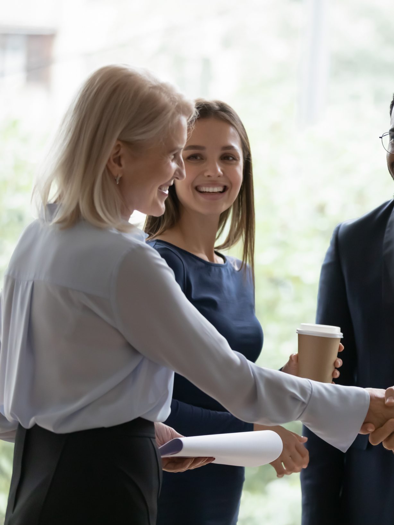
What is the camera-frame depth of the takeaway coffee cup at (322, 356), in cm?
306.4
